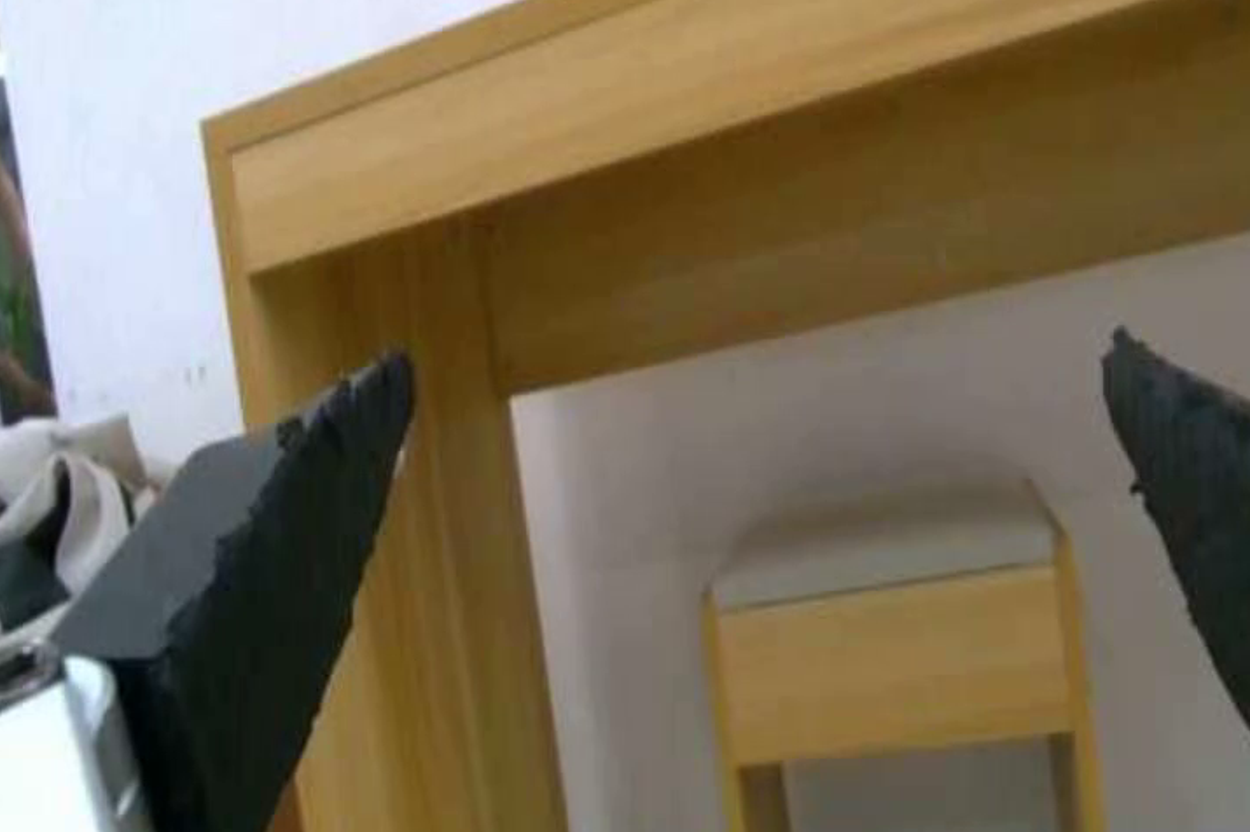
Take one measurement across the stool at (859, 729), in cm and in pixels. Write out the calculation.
Real size ≈ 32.6 cm
Endpoints: (719, 745), (1088, 704)
Apparent size = √((1088 − 719)² + (745 − 704)²) = 371 px
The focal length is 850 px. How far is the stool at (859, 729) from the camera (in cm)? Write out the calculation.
Distance from the camera = focal length × real size / apparent size = 850 × 32.6 / 371 = 74.7 cm
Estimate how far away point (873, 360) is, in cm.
100.7
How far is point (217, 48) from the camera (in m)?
1.271
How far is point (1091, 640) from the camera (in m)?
0.945
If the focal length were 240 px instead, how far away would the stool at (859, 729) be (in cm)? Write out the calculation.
Distance from the camera = focal length × real size / apparent size = 240 × 32.6 / 371 = 21.1 cm
